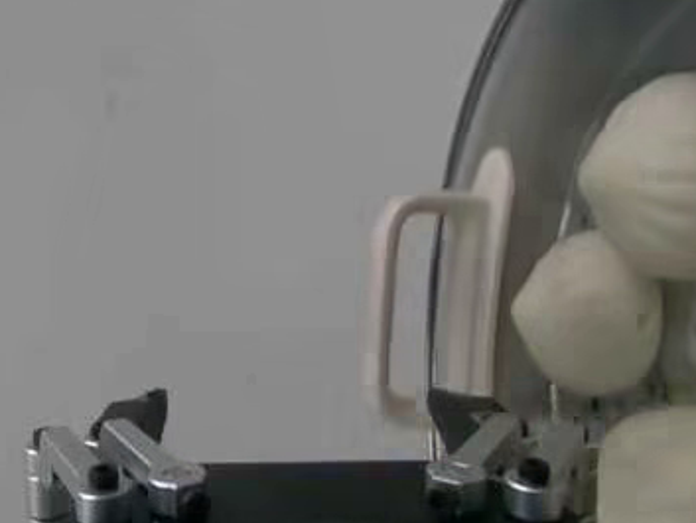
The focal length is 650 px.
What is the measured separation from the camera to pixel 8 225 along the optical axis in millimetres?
528

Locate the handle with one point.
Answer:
(440, 302)

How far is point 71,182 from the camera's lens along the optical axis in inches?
20.89

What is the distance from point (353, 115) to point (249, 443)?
0.296 metres

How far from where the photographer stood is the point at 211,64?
533mm

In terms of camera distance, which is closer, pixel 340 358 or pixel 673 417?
pixel 673 417

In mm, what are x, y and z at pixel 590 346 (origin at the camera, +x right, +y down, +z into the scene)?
(103, 36, 295)

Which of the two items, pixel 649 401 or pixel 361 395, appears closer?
pixel 649 401

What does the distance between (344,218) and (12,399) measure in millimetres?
330

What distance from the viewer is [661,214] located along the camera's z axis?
0.788ft

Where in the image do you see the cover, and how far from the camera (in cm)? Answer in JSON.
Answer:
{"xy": [555, 117], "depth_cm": 33.4}

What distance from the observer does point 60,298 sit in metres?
0.536

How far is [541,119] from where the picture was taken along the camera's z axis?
1.106 feet

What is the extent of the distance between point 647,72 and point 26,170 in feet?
1.528

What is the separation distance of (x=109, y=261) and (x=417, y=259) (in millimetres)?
265

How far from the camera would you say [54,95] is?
52.4cm

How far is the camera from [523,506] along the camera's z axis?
160 millimetres

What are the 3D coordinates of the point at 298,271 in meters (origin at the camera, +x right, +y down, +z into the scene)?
(-0.044, 0.008, 0.557)

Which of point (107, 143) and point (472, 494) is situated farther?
point (107, 143)
